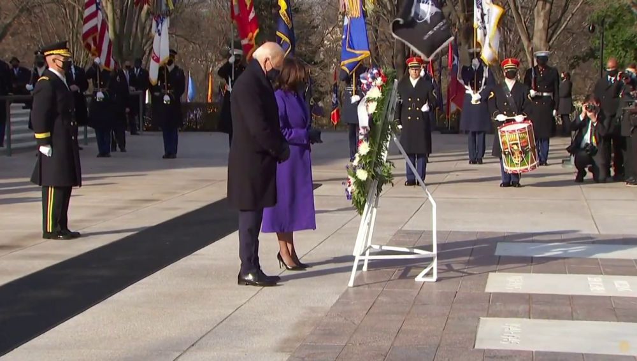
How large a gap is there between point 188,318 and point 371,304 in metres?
1.32

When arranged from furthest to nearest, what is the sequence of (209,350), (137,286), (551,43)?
1. (551,43)
2. (137,286)
3. (209,350)

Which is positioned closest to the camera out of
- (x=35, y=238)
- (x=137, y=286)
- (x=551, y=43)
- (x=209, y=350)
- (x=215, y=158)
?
(x=209, y=350)

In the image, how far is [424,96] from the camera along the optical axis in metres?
15.0

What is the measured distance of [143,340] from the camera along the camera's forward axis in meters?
6.42

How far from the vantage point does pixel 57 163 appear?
1008 cm

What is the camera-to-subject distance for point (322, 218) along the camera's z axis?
11.8 m

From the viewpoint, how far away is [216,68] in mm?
61562

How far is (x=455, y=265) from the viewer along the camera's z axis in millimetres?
8867

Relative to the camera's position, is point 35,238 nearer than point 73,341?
No

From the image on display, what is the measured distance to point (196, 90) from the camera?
59.5 meters

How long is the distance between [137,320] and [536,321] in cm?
268

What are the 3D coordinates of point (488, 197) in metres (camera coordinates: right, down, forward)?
(2.30, 0.22, 13.84)

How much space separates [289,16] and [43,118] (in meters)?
8.39

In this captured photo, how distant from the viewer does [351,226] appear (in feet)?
36.6

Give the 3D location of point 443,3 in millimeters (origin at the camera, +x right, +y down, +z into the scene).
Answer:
(4088, -5783, 33406)

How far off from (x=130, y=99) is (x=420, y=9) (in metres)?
14.5

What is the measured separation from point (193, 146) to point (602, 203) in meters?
11.9

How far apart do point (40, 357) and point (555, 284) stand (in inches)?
158

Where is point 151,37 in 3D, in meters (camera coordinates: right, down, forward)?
(-6.94, -5.92, 42.44)

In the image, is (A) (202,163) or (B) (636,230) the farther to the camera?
(A) (202,163)

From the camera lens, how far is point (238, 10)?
2112 centimetres

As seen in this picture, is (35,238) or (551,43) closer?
(35,238)
